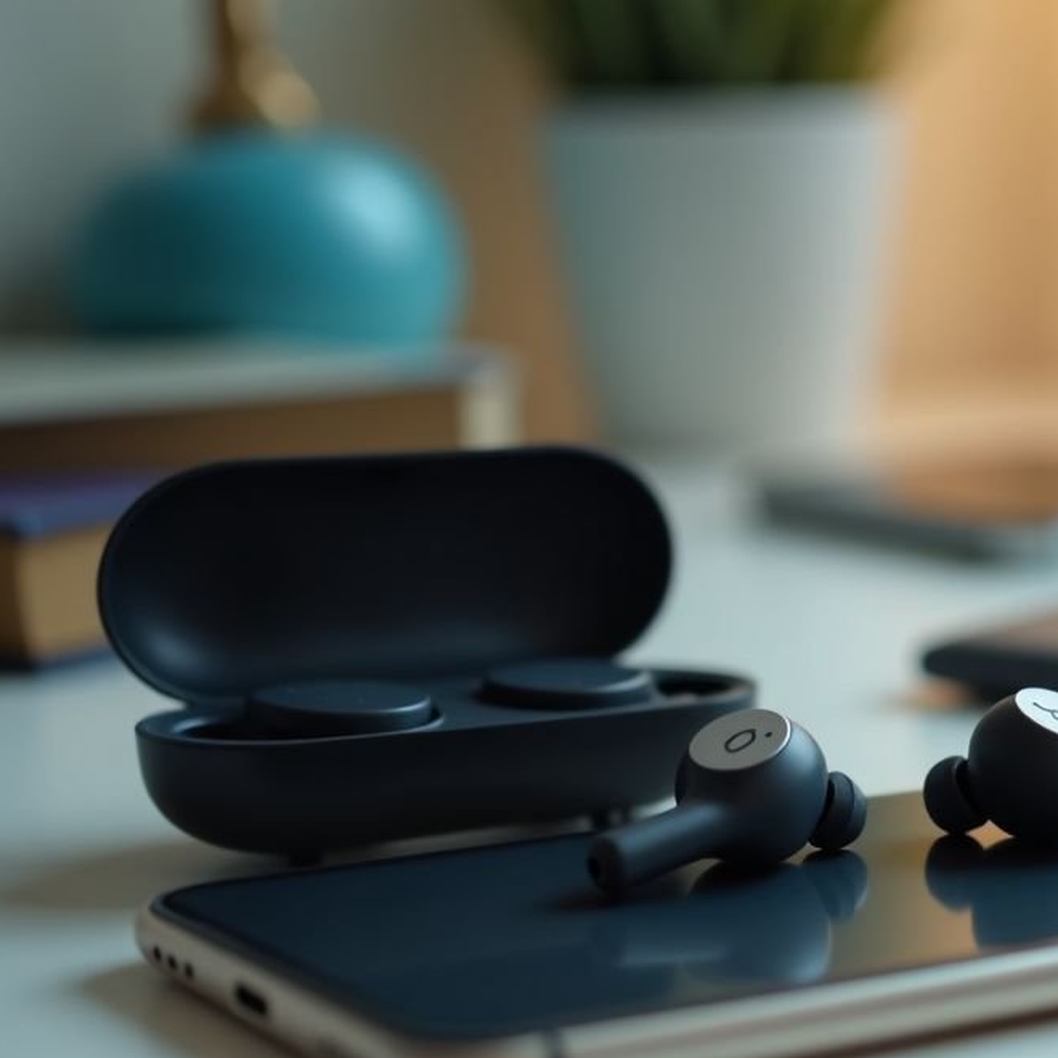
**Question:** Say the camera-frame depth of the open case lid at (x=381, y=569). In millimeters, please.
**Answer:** 423 mm or so.

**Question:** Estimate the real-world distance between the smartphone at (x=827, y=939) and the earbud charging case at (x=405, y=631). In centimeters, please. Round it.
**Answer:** About 10 cm.

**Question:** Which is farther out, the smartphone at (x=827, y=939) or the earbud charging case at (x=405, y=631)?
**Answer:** That's the earbud charging case.

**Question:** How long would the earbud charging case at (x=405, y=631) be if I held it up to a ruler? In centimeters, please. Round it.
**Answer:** Approximately 8 cm.

